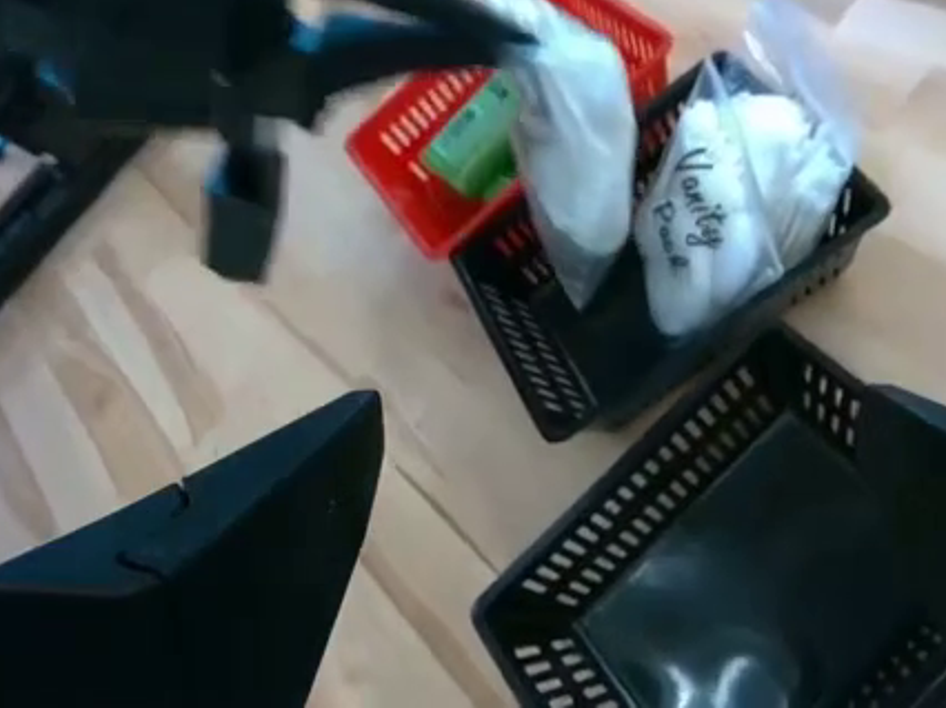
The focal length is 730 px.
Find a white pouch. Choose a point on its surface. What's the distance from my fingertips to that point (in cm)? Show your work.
Where the fingertips would meet: at (640, 428), depth ≈ 10.9 cm
White pouch: at (576, 127), depth ≈ 23.9 cm
Forward = object depth - fingertip depth = 23.9 - 10.9 = 13.0 cm
Right of the fingertips ≈ -0.8 cm
Down from the fingertips ≈ -7.7 cm
Straight-line distance = sqrt(forward^2 + right^2 + down^2) = sqrt(13.0^2 + (-0.8)^2 + (-7.7)^2) = 15.1 cm
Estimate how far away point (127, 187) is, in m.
0.571
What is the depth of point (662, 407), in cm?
32.0
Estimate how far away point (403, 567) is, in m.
0.338
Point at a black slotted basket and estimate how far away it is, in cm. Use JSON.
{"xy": [596, 365], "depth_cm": 33.9}
